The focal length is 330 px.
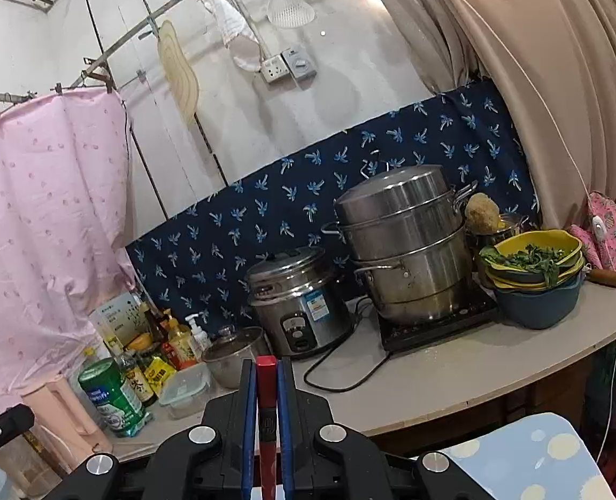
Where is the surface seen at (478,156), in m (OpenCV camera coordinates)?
(0.521, -0.295, 0.889)

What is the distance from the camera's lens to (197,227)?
110.5 cm

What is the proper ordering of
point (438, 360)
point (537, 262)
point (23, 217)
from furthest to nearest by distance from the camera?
point (23, 217) > point (438, 360) > point (537, 262)

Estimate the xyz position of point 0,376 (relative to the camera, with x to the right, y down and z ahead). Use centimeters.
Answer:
(-75.0, 28.9, 50.2)

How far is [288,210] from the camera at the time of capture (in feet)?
3.44

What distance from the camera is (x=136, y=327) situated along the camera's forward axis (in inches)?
42.27

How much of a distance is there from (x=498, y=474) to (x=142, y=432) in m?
0.82

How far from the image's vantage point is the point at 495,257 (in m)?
0.64

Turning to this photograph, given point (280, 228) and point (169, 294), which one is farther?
point (169, 294)

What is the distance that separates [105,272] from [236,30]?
3.009ft

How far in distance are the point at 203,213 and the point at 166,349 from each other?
18.74 inches

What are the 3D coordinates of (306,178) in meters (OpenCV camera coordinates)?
(-0.001, -0.224, 1.018)

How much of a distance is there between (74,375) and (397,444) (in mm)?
889

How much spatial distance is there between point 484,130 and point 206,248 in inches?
39.41

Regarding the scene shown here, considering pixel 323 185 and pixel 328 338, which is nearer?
pixel 328 338

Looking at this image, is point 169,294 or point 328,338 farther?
point 169,294

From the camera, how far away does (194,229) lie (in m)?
1.11

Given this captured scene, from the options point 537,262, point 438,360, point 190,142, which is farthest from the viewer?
point 190,142

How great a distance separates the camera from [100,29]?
3.491ft

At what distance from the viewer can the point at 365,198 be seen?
2.197ft

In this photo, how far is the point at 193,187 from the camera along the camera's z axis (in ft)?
3.90

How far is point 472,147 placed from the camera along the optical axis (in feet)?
2.94

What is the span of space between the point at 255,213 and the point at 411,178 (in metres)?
0.58
